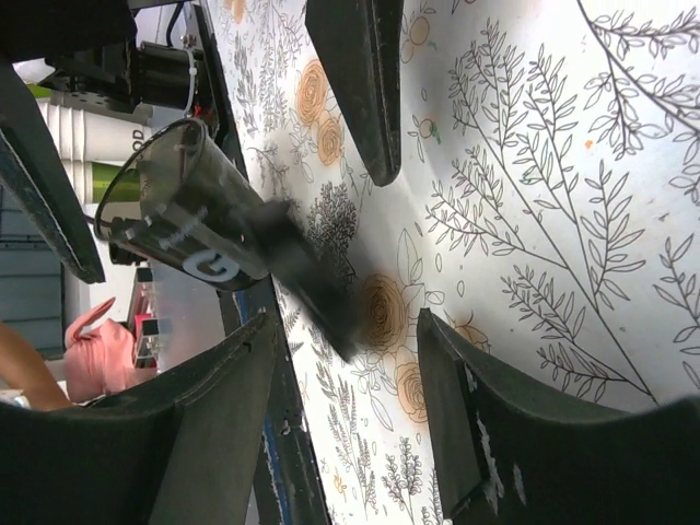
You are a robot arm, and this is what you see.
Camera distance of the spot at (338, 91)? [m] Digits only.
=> 0.147
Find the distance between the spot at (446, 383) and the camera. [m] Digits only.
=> 0.103
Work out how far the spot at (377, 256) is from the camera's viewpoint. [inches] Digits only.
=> 8.4
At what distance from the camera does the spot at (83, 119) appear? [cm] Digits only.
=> 71.9
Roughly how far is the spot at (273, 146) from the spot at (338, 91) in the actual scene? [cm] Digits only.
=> 17.9
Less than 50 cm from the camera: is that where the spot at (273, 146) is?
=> Yes
